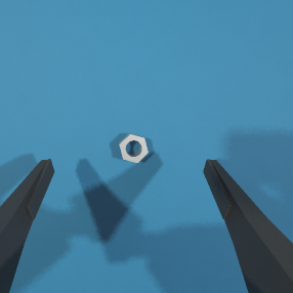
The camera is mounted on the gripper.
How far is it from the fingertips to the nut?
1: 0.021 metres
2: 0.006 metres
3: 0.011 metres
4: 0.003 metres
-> 1
